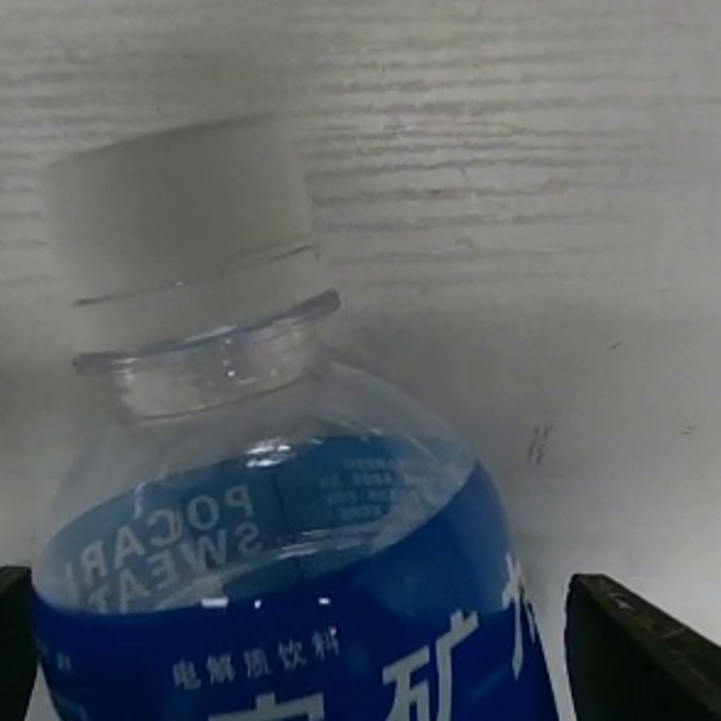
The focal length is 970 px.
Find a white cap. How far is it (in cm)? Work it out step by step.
Position in the image: (185, 224)
Endpoints: (60, 263), (307, 201)
Apparent size = √((307 − 60)² + (263 − 201)²) = 255 px
True size ≈ 3.7 cm
Depth = focal length × true size ÷ apparent size = 970 × 3.7 ÷ 255 = 14.1 cm
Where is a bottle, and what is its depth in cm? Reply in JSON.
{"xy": [293, 660], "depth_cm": 9.8}
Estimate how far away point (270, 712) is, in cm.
9.9
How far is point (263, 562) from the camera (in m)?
0.102
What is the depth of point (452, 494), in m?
0.107
